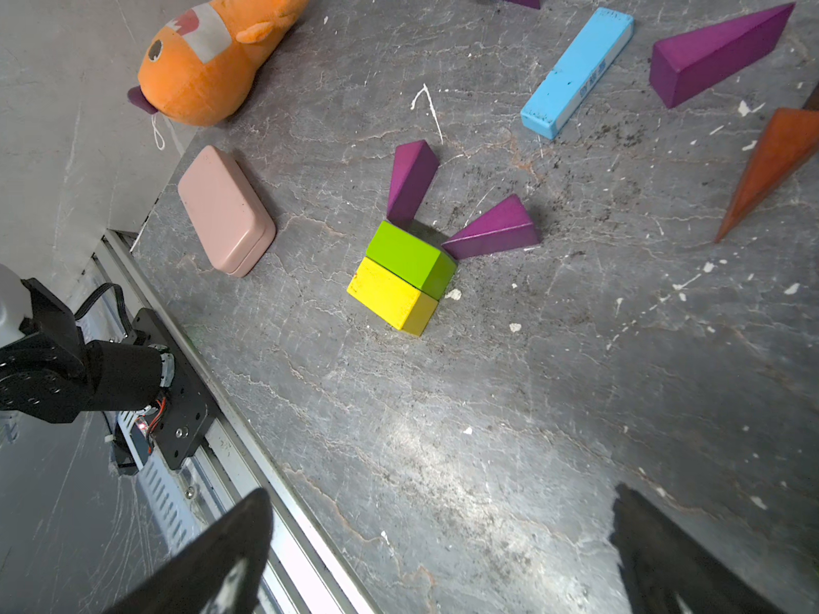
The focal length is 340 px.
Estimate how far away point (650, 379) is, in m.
0.195
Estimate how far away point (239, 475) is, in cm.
30.4
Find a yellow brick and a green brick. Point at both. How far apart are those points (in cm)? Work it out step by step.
Yellow brick: pixel (383, 292), depth ≈ 24.9 cm
Green brick: pixel (411, 259), depth ≈ 24.6 cm
Difference in the image plane ≈ 3.0 cm
Depth difference = 24.9 - 24.6 = 0.3 cm
Distance = √(difference in the image plane² + depth difference²) = √(3.0² + 0.3²) = 3.0 cm
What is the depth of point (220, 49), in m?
0.384
